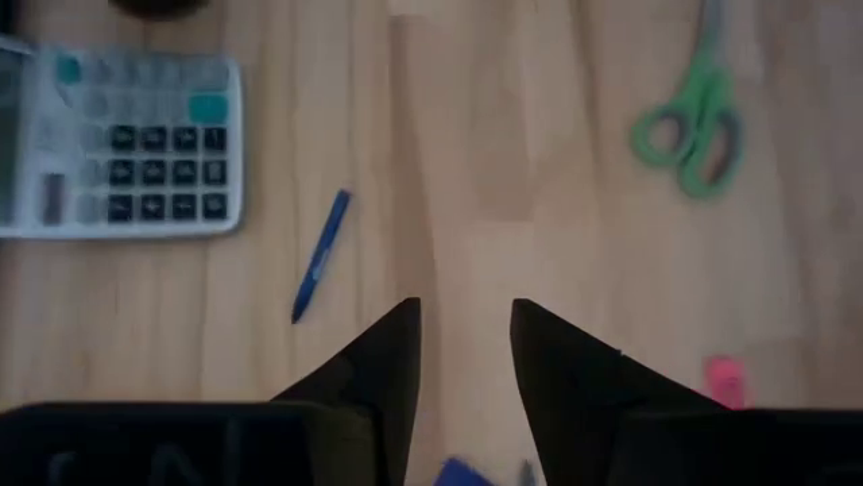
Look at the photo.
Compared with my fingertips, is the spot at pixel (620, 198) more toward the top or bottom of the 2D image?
top
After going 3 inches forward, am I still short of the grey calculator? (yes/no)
yes
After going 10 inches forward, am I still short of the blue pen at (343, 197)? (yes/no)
no
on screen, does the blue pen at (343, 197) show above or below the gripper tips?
above
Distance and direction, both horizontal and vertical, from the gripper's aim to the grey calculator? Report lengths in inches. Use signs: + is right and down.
-7.8, -1.5
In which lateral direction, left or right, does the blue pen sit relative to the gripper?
left
